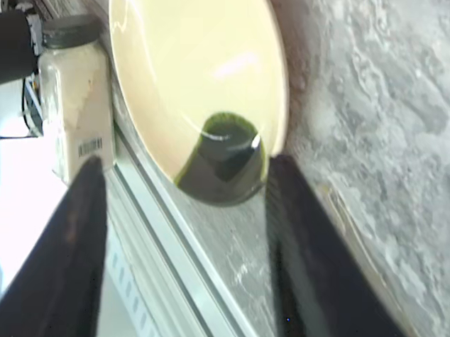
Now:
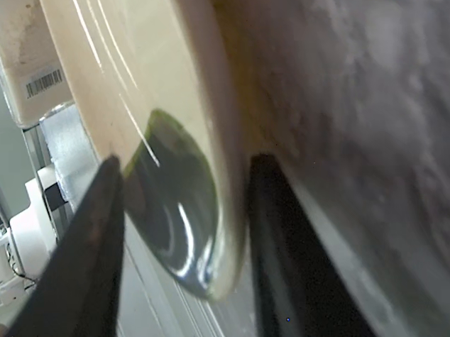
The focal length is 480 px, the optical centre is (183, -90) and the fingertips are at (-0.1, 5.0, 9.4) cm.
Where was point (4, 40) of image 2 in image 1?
[66, 106]
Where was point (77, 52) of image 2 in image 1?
[150, 92]
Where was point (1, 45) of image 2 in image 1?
[64, 109]
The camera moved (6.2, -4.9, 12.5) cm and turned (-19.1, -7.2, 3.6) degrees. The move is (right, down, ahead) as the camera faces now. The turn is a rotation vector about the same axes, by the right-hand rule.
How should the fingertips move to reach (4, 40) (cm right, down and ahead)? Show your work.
Match in image 1: (66, 106)
Lens distortion: small
Corrected for the turn = (66, 106) rotated by (19.1, 7.2, -3.6) degrees = (141, -62)
Shift in x = 141 - 4 = 137 px
Pixels from centre = 141 - 183 = -42 px
Depth = (focal length · move right - pixels from centre · move ahead) / shift = (480 · 6.2 - (-42) · 12.5) / 137 = (2976 - (-525)) / 137 = 3501 / 137 = 25.6 cm
Right of the camera ≈ -9.5 cm
Down from the camera ≈ 6.5 cm
Offset = (right, down, depth) - fingertips = (-9.5, 6.5, 25.6) - (-0.1, 5.0, 9.4) = (-9.4, 1.5, 16.2) cm
Between the fingers? no
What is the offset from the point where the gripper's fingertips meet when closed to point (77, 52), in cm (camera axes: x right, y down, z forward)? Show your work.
Match in image 1: (150, 92)
Lens distortion: small
Corrected for the turn = (150, 92) rotated by (19.1, 7.2, -3.6) degrees = (217, -76)
Shift in x = 217 - 77 = 140 px
Pixels from centre = 217 - 183 = 34 px
Depth = (focal length · move right - pixels from centre · move ahead) / shift = (480 · 6.2 - 34 · 12.5) / 140 = (2976 - 425) / 140 = 2551 / 140 = 18.2 cm
Right of the camera ≈ -4.1 cm
Down from the camera ≈ 5.1 cm
Offset = (right, down, depth) - fingertips = (-4.1, 5.1, 18.2) - (-0.1, 5.0, 9.4) = (-4.0, 0.1, 8.8) cm
Between the fingers? no
